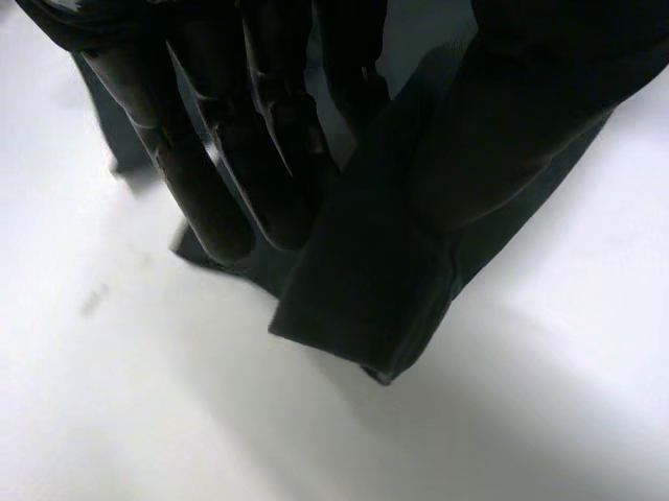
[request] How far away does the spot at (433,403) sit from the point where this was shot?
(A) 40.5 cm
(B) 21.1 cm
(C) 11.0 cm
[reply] (B) 21.1 cm
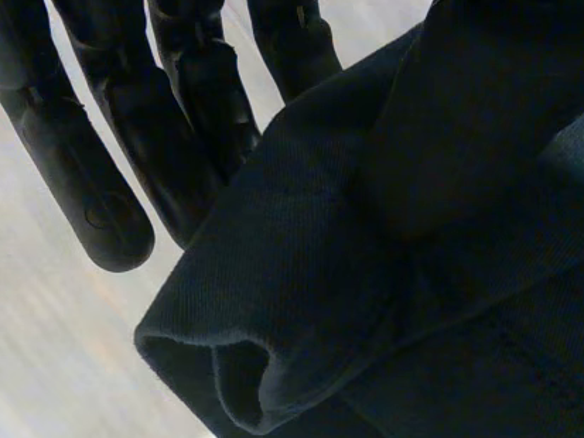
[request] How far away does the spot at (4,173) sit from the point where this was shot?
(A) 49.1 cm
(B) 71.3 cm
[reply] (A) 49.1 cm
